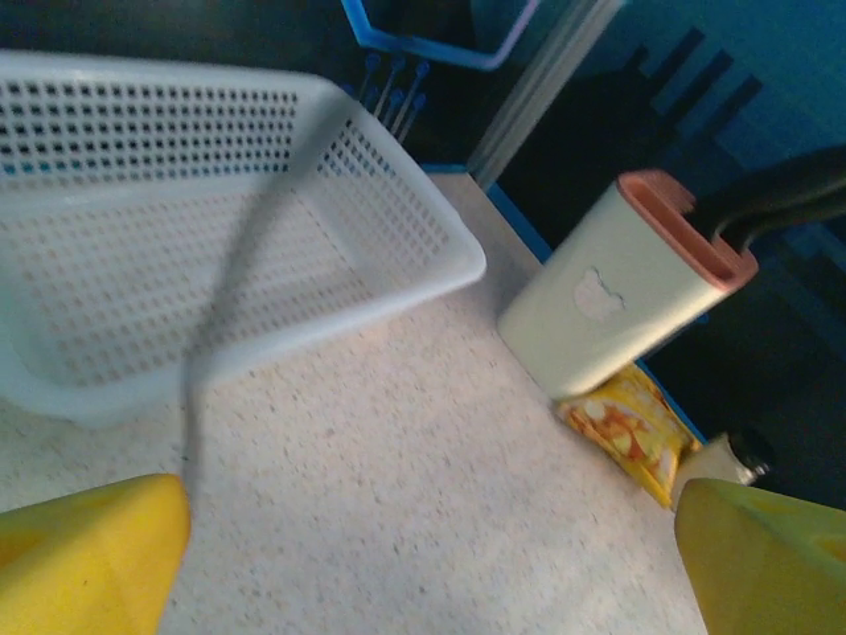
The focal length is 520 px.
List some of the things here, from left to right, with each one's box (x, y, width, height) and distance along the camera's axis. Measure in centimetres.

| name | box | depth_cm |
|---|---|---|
| white plastic basket | [0, 53, 485, 374] | 42.5 |
| yellow snack packet | [557, 364, 145, 144] | 50.7 |
| small jar | [672, 429, 103, 80] | 45.5 |

